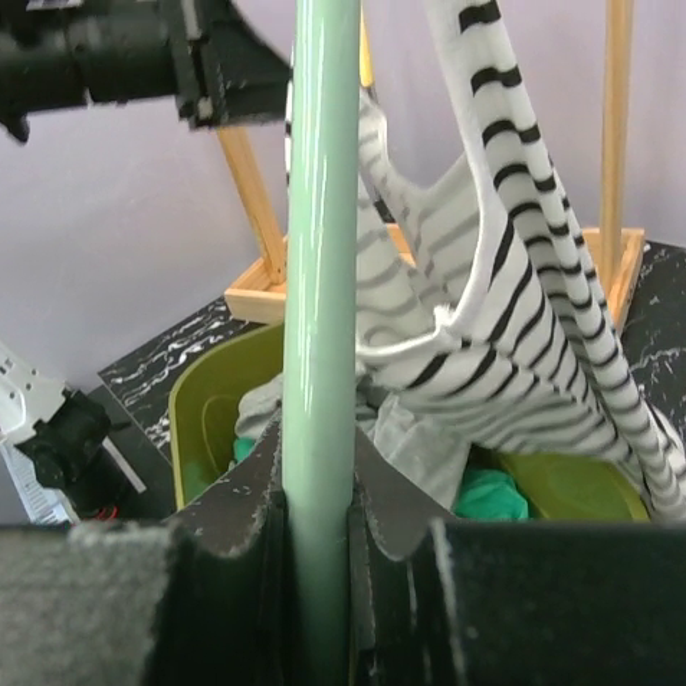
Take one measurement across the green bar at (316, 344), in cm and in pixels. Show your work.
Real size ≈ 1.0 cm
Endpoints: (284, 344), (352, 345)
Size in pixels = √((352 − 284)² + (345 − 344)²) = 68 px
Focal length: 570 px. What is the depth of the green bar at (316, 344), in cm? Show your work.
Distance = focal length × real size ÷ size in pixels = 570 × 1.0 ÷ 68 = 8.4 cm
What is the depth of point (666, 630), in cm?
2.9
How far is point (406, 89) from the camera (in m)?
1.012
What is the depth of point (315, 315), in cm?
8.4
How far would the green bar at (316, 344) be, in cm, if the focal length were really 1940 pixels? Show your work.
Distance = focal length × real size ÷ size in pixels = 1940 × 1.0 ÷ 68 = 28.5 cm
